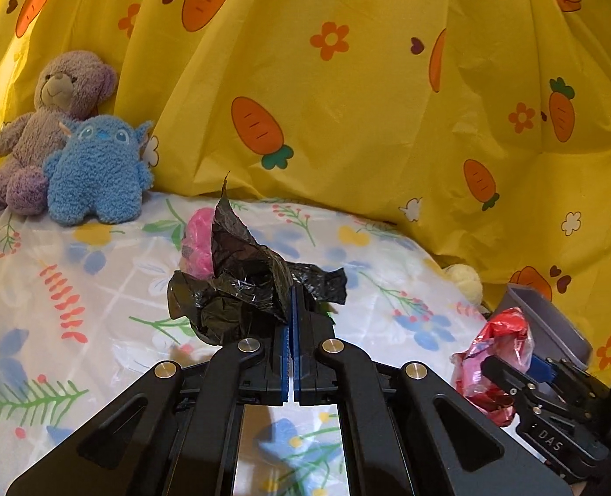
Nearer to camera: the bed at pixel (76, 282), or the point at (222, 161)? bed at pixel (76, 282)
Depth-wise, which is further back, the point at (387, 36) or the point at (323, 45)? point at (323, 45)
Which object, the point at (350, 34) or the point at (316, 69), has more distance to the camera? point at (316, 69)
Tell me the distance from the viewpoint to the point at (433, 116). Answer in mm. 392
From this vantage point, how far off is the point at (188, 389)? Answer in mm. 66
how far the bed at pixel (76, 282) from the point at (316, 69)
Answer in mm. 506
